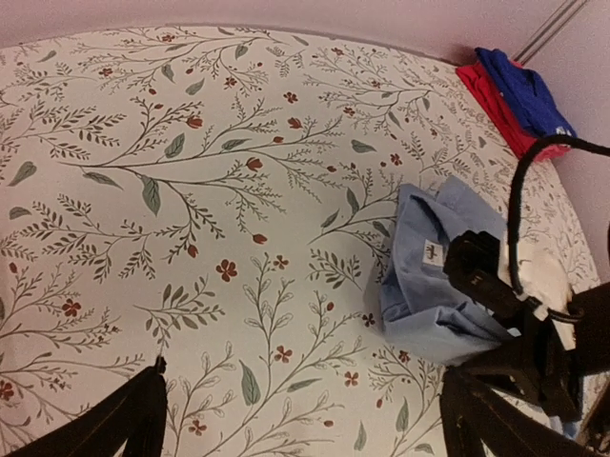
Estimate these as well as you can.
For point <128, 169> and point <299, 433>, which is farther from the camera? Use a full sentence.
Seen from the camera, of point <128, 169> and point <299, 433> the further one is point <128, 169>.
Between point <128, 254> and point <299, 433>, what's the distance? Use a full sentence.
The segment joining point <128, 254> and point <299, 433> has a length of 191mm.
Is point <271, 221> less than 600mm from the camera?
yes
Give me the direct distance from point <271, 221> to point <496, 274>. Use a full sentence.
The distance from point <271, 221> to point <496, 274> is 187mm.
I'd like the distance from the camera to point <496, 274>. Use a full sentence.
Point <496, 274> lies at roughly 148mm from the camera.
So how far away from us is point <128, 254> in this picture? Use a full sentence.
The distance from the camera to point <128, 254> is 227mm.
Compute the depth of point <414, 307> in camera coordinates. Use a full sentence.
The estimated depth of point <414, 307> from the camera is 257mm.
